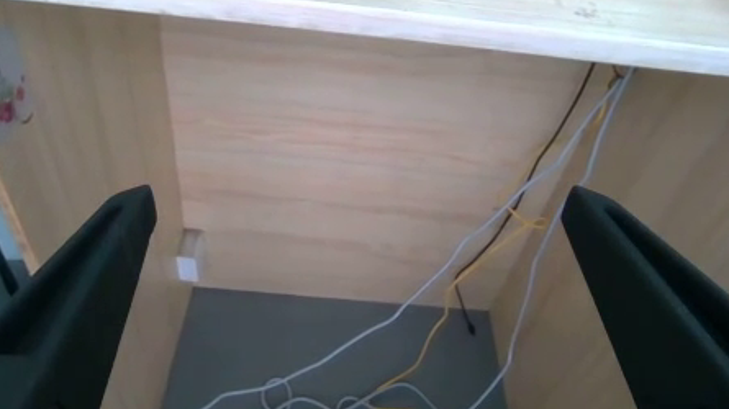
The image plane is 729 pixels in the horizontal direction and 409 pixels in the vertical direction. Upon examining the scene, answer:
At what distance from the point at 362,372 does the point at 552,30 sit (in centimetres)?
104.4

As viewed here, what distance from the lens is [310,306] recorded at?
4.373 feet

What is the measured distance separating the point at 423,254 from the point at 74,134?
0.851 metres

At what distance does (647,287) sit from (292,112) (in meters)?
0.911

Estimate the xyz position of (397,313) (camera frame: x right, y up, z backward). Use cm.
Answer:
(7.9, -27.2, -134.8)

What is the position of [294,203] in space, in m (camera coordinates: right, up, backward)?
(-0.149, 0.000, -1.135)

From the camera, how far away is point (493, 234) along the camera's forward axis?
3.968 feet

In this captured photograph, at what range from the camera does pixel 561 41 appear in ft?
1.043

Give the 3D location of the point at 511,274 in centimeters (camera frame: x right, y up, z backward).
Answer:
(33.5, -16.2, -127.1)

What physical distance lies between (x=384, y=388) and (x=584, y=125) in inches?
27.07

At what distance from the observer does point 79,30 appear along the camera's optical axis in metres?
0.555

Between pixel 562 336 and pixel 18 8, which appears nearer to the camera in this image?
pixel 18 8

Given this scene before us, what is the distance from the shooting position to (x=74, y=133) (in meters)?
0.551

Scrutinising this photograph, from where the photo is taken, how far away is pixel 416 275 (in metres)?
1.310

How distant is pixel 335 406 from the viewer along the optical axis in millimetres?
1174

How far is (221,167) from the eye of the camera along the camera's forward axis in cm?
106.2

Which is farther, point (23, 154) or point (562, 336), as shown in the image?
point (562, 336)

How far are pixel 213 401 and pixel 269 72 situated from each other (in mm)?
706

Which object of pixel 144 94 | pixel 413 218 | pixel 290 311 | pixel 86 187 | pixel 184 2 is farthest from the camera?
pixel 290 311

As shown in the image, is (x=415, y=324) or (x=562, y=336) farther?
(x=415, y=324)

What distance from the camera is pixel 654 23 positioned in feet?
1.161

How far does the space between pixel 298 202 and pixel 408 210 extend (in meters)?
0.231

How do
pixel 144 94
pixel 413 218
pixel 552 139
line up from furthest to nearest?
pixel 413 218 → pixel 552 139 → pixel 144 94
